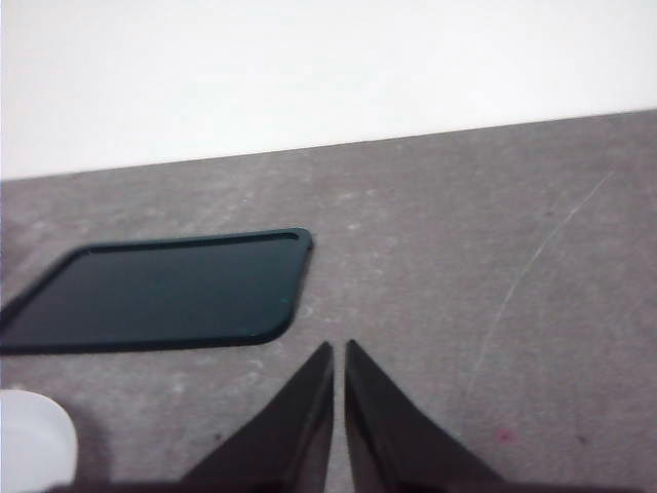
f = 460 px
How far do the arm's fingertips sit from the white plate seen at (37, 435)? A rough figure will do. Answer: Around 26 centimeters, I'd say.
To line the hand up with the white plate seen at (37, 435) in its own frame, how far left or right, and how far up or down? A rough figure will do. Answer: You'd move 18 centimeters left and 14 centimeters down.
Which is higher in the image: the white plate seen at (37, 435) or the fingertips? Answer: In the image, the fingertips appear higher than the white plate seen at (37, 435).
